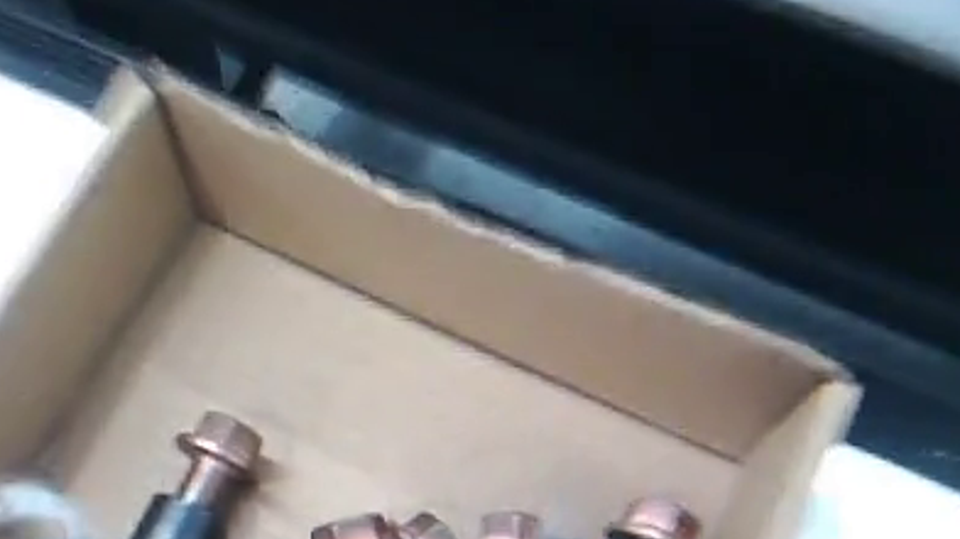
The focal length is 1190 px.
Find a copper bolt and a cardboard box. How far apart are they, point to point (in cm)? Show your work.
Copper bolt: pixel (226, 449), depth ~ 25.7 cm
Cardboard box: pixel (422, 358), depth ~ 27.4 cm
Difference across the image ~ 4.8 cm
Depth difference = 27.4 - 25.7 = 1.7 cm
Straight-line distance = sqrt(difference across the image**2 + depth difference**2) = sqrt(4.8**2 + 1.7**2) = 5.1 cm
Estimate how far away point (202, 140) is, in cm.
25.2
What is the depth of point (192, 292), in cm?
28.2
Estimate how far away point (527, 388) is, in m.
0.270
